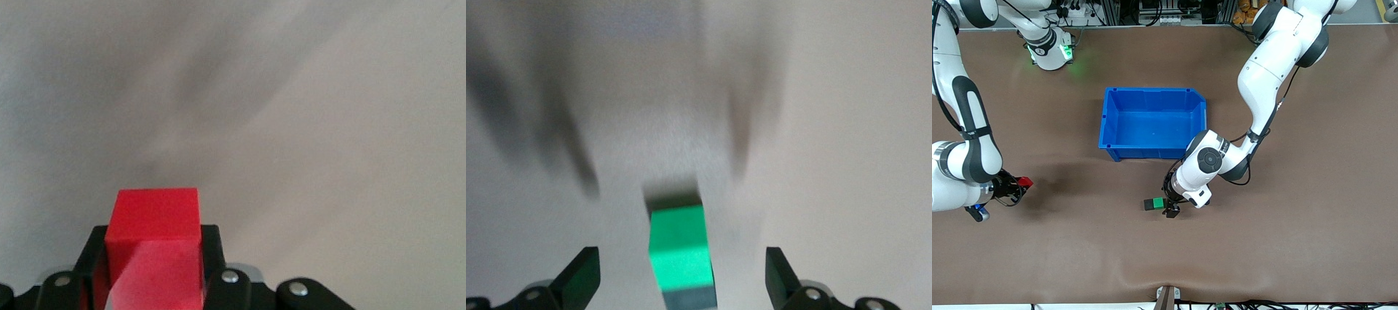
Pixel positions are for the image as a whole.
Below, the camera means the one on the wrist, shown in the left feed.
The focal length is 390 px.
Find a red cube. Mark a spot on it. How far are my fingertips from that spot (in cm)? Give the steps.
Where the fingertips would meet: at (155, 245), depth ≈ 16.4 cm
Red cube: at (155, 248), depth ≈ 14.0 cm
Ahead = object depth − fingertip depth = 14.0 − 16.4 = -2.4 cm
Right of the fingertips ≈ 0.1 cm
Down from the fingertips ≈ -0.7 cm
Total distance = √(ahead² + right² + down²) = √((-2.4)² + 0.1² + (-0.7)²) = 2.5 cm
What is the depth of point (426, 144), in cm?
25.1
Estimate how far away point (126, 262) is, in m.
0.14
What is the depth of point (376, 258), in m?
0.29
